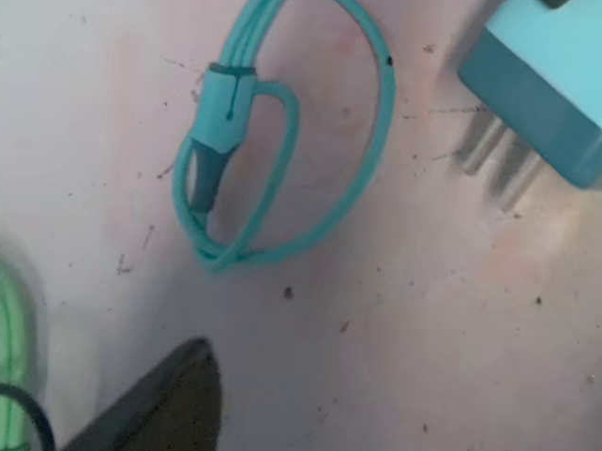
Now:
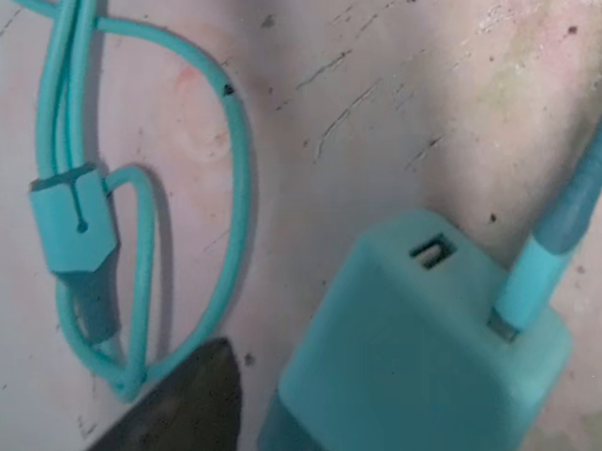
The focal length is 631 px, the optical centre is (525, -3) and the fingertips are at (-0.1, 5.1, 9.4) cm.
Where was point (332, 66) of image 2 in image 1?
[464, 111]
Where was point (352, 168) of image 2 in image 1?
[443, 196]
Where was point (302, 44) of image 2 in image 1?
[449, 81]
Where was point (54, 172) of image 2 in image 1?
[229, 64]
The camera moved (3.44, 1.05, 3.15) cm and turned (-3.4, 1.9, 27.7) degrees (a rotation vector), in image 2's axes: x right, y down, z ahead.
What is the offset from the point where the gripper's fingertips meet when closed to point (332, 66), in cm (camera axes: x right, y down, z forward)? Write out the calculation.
Same point in image 1: (464, 111)
Lens distortion: small
Corrected for the turn = (464, 111) rotated by (3.4, -1.9, -27.7) degrees = (495, 94)
Shift in x = 495 - 332 = 163 px
Pixels from centre = 495 - 525 = -30 px
Depth = (focal length * move right - pixels from centre * move ahead) / shift = (631 * 3.44 - (-30) * 3.15) / 163 = (2170.64 - (-94.5)) / 163 = 2265.14 / 163 = 13.9 cm
Right of the camera = (x - centre x) * depth / focal length = (332 - 525) * 13.9 / 631 = -4.3 cm
Down from the camera = (y - centre y) * depth / focal length = (66 - (-3)) * 13.9 / 631 = 1.5 cm
From the fingertips = (right, down, depth) - fingertips = (-4.3, 1.5, 13.9) - (-0.1, 5.1, 9.4) = (-4.2, -3.6, 4.5) cm
Would the fingertips close on that exact spot? no
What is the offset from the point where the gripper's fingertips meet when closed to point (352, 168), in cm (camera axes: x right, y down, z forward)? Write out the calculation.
Same point in image 1: (443, 196)
Lens distortion: small
Corrected for the turn = (443, 196) rotated by (3.4, -1.9, -27.7) degrees = (516, 177)
Shift in x = 516 - 352 = 164 px
Pixels from centre = 516 - 525 = -9 px
Depth = (focal length * move right - pixels from centre * move ahead) / shift = (631 * 3.44 - (-9) * 3.15) / 164 = (2170.64 - (-28.35)) / 164 = 2198.99 / 164 = 13.4 cm
Right of the camera: about -3.7 cm
Down from the camera: about 3.4 cm
From the fingertips = (right, down, depth) - fingertips = (-3.7, 3.4, 13.4) - (-0.1, 5.1, 9.4) = (-3.6, -1.7, 4.0) cm
Would the fingertips close on that exact spot? no
